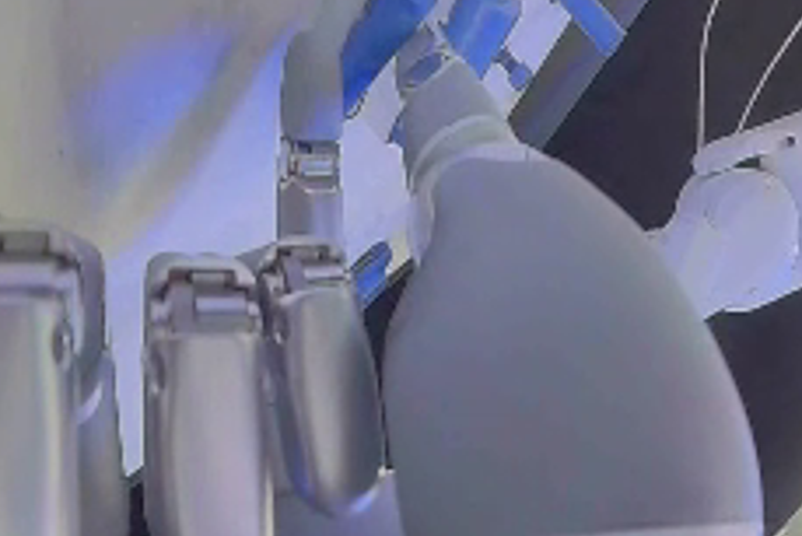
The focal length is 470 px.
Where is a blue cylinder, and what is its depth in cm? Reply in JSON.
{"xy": [485, 12], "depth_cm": 14.4}
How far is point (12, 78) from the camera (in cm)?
7.4
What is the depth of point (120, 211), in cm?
12.2
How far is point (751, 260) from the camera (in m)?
0.27
